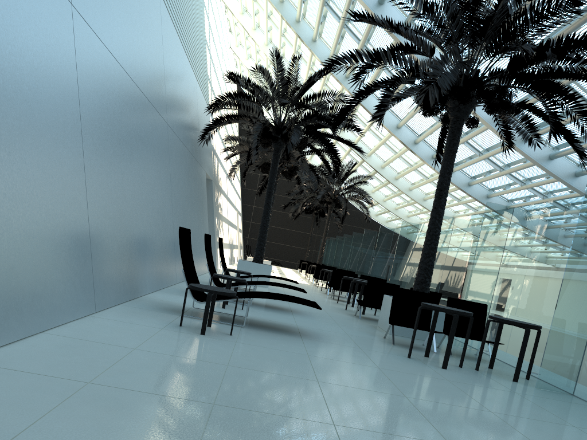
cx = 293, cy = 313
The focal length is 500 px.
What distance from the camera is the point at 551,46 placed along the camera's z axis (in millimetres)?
8239

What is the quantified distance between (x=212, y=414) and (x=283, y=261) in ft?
121

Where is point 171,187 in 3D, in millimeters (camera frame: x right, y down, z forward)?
(-2549, -2624, 10457)

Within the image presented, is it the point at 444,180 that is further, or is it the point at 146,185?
the point at 444,180

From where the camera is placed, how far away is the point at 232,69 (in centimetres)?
3299

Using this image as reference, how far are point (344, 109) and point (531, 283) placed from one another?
5001mm

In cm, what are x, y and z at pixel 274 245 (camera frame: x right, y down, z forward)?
(-151, -532, 3939)

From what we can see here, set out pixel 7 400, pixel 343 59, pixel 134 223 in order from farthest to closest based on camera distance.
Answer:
1. pixel 343 59
2. pixel 134 223
3. pixel 7 400

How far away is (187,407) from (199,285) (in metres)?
2.86

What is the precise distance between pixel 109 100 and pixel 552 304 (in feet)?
21.9

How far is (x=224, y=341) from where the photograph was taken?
17.9ft

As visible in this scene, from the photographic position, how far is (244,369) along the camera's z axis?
4404 mm

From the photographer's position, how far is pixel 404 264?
48.0 ft

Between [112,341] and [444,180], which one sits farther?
[444,180]

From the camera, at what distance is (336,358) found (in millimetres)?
5767

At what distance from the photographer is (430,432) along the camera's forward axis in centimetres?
362

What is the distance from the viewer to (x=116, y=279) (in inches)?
254

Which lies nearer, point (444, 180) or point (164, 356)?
point (164, 356)

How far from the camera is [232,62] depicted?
33260mm

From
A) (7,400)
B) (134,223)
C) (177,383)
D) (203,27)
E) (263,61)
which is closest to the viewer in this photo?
(7,400)

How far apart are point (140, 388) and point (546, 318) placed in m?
6.13

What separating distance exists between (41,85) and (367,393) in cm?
400

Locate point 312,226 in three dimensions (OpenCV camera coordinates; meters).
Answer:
(1.39, -6.30, 36.21)
